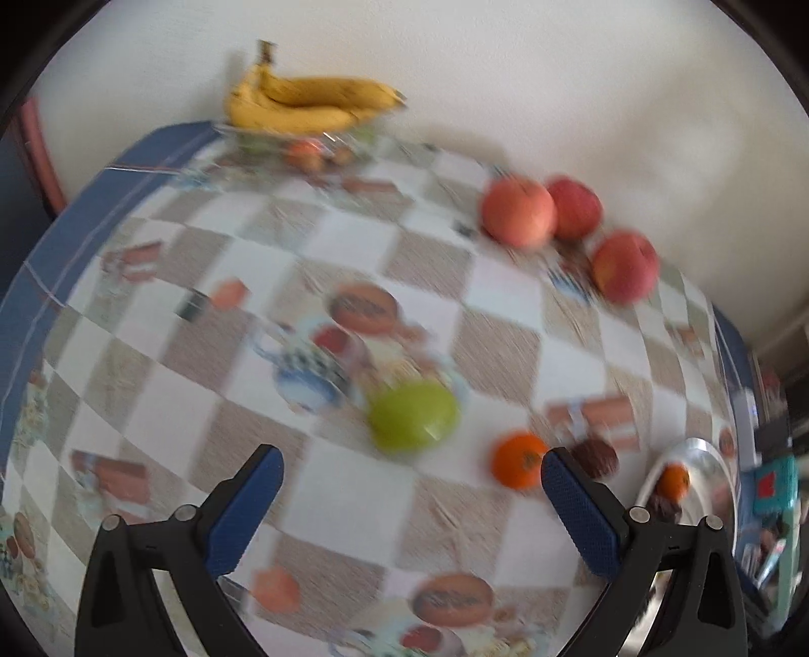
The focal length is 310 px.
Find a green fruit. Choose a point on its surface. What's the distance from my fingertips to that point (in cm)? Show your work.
Where the fingertips would meet: at (409, 436), depth ≈ 13.1 cm
Green fruit: at (414, 416), depth ≈ 15.1 cm
Ahead = object depth − fingertip depth = 15.1 − 13.1 = 2.0 cm
Right of the fingertips ≈ 0.3 cm
Down from the fingertips ≈ -0.5 cm
Straight-line distance = √(ahead² + right² + down²) = √(2.0² + 0.3² + (-0.5)²) = 2.1 cm
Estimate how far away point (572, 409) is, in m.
0.201
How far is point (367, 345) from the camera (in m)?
0.198
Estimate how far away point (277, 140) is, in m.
0.232
